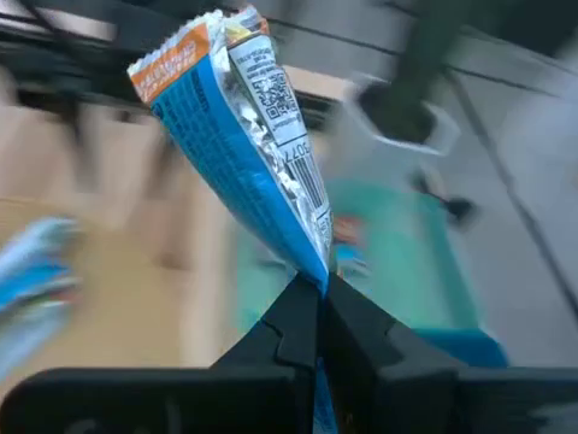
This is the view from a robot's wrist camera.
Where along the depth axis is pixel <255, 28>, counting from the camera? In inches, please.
Around 3.7 inches.
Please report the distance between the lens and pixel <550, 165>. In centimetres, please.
Around 261.2 centimetres.
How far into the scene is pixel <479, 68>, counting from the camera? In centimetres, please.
Around 324.4 centimetres.
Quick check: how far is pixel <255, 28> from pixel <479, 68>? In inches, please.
Around 146.2 inches.
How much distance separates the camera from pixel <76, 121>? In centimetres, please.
Around 31.9 centimetres.
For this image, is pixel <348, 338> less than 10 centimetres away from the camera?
Yes.
